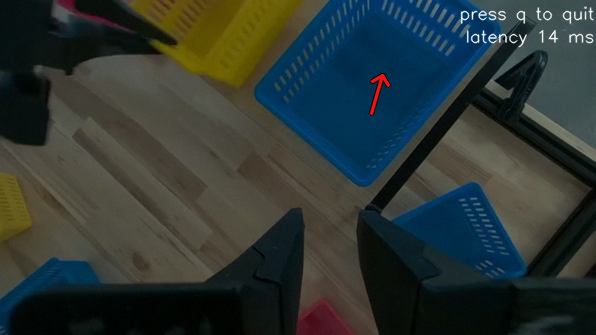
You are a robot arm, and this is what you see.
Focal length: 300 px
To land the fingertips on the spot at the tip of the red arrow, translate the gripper 62 mm right, 38 mm up and 192 mm forward.
